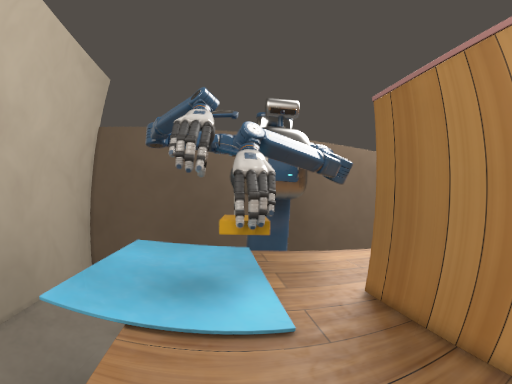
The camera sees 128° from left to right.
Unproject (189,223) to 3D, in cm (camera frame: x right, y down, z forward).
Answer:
(-67.2, 31.8, 223.1)

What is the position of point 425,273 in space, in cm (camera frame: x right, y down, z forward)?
(32.9, 15.8, 34.0)

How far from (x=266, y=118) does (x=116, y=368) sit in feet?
4.92

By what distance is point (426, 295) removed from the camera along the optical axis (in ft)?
1.06

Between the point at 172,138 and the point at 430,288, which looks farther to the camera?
the point at 172,138

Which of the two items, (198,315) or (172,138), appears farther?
(172,138)

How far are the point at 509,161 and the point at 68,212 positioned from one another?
2.58 m

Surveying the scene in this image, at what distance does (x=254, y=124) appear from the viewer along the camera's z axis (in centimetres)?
72.1

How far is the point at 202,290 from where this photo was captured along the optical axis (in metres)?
0.48

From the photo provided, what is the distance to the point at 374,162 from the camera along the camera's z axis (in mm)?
2580

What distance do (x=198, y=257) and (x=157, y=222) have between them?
1.64 meters

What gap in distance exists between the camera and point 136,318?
1.030 ft

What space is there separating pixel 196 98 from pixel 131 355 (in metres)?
0.70

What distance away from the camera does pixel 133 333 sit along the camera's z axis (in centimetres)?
28.6

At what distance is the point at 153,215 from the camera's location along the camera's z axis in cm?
217.2

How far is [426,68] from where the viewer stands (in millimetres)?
335

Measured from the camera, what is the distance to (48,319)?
0.92 metres

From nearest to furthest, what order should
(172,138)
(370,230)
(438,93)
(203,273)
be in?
(438,93) → (172,138) → (203,273) → (370,230)

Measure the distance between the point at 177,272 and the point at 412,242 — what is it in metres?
0.59

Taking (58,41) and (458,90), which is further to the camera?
(58,41)

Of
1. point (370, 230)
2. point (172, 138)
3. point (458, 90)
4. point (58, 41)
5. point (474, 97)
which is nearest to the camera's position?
point (474, 97)

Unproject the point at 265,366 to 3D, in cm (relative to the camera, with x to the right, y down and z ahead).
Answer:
(1.3, 24.4, 25.5)

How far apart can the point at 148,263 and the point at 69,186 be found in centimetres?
176.2
